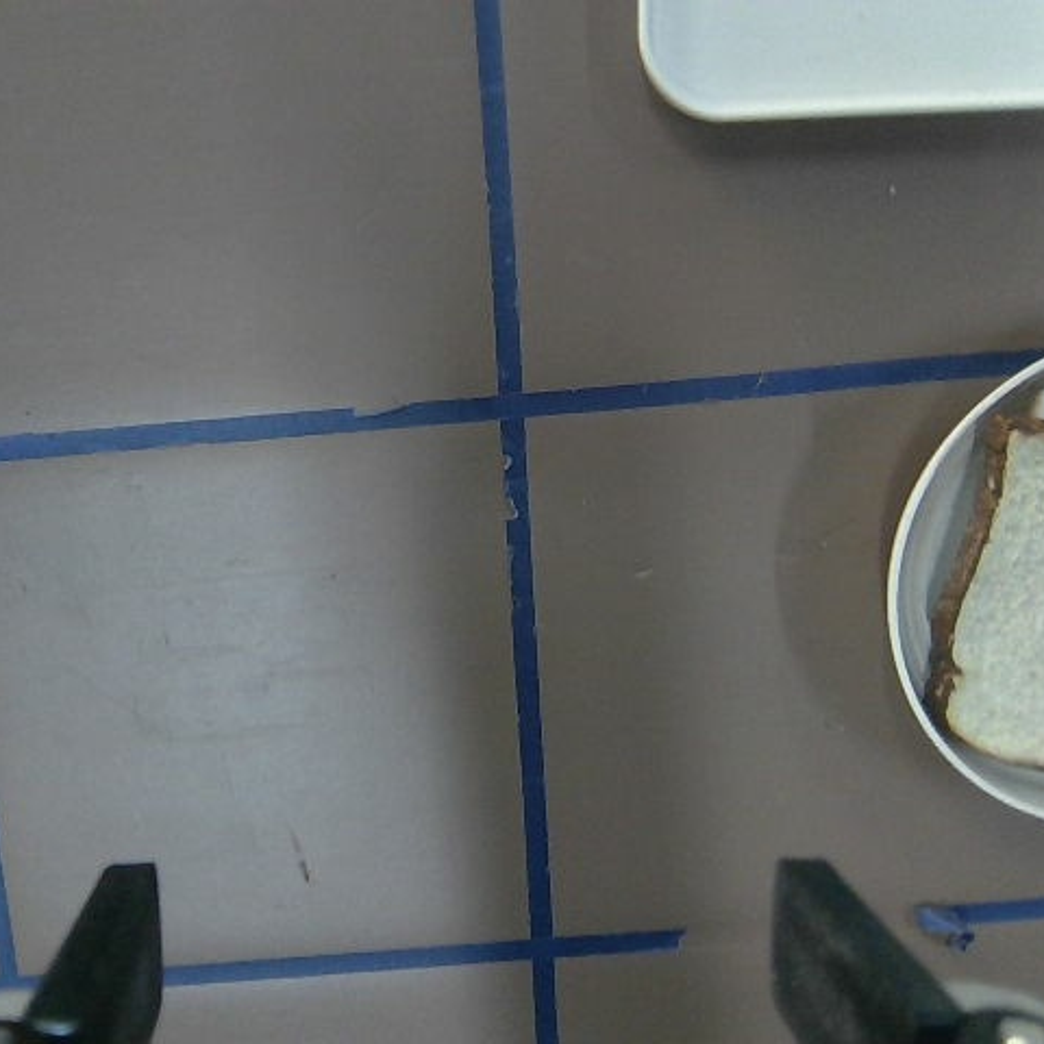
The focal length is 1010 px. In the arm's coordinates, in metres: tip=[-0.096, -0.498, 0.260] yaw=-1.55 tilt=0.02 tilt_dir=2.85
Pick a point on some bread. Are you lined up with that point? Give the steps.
Bread: at (999, 640)
Where the gripper would land: (417, 581)
Offset right in the picture ≈ 0.229 m
Offset up in the picture ≈ -0.023 m
Picture right, in the arm's axes = (cos(yaw), sin(yaw)) = (cos(-1.55), sin(-1.55)) = (0.021, -1.000)
Picture up, in the arm's axes = (-sin(yaw), cos(yaw)) = (1.000, 0.021)
Move = offset right × picture right + offset up × picture up = 0.229 × (0.021, -1.000) + (-0.023) × (1.000, 0.021) = (-0.018, -0.229) m
Target = tip + move = (-0.096, -0.498) + (-0.018, -0.229) = (-0.114, -0.727) m
Length of the move = √((-0.018)² + (-0.229)²) = 0.230 m
Lined up (within 0.02 m)? 0.230 ≥ 0.02, so no
